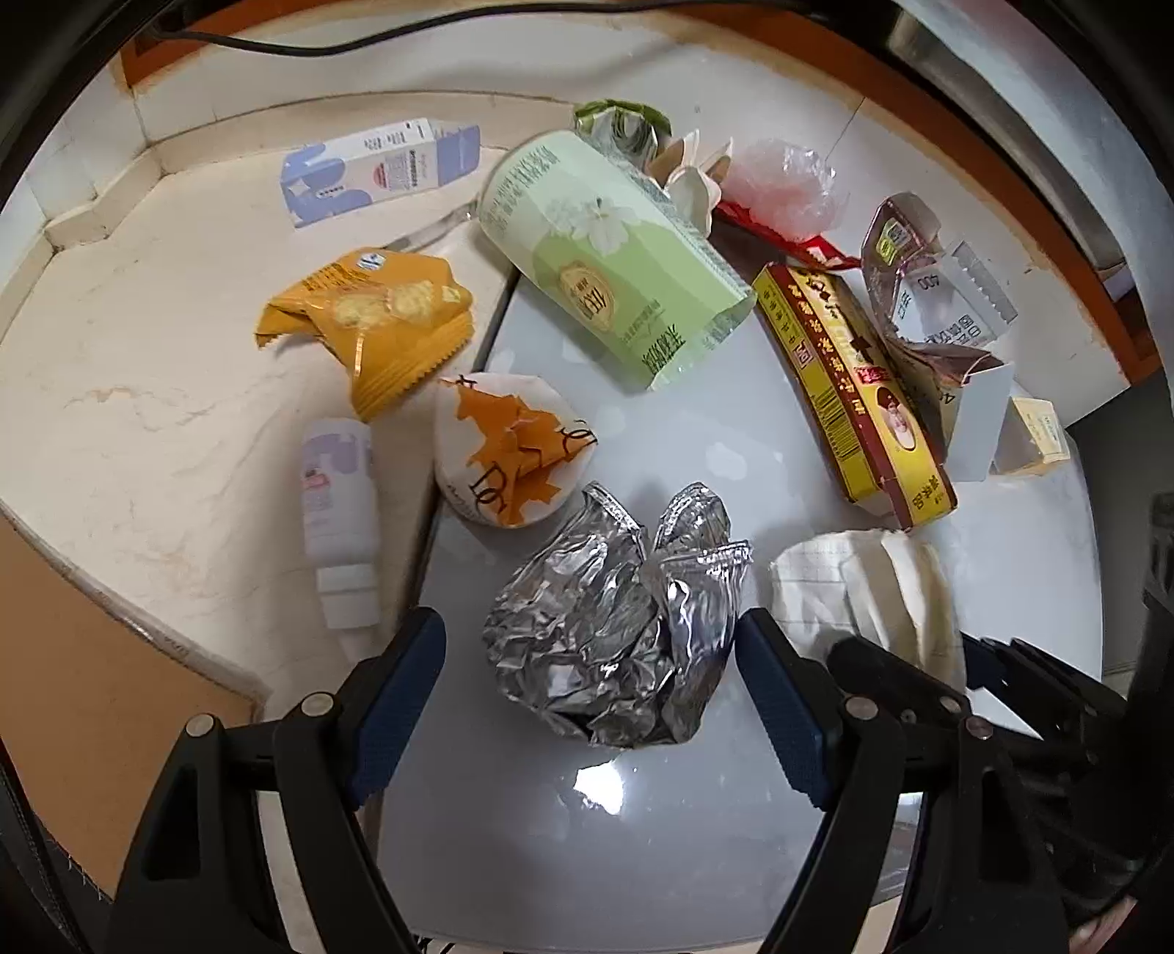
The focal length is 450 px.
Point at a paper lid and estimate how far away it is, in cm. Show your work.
Position in the image: (507, 448)
Edges: (433, 445), (590, 458)
Apparent size = √((590 - 433)² + (458 - 445)²) = 158 px
Physical size ≈ 4.9 cm
Distance = focal length × physical size / apparent size = 450 × 4.9 / 158 = 14.0 cm
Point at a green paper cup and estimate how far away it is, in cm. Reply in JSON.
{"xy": [610, 257], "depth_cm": 13.3}
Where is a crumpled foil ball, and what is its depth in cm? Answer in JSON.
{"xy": [617, 624], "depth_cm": 11.1}
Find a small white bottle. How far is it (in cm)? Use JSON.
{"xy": [338, 507], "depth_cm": 11.7}
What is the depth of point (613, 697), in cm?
10.6
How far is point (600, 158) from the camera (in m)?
0.131
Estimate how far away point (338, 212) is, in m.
0.183
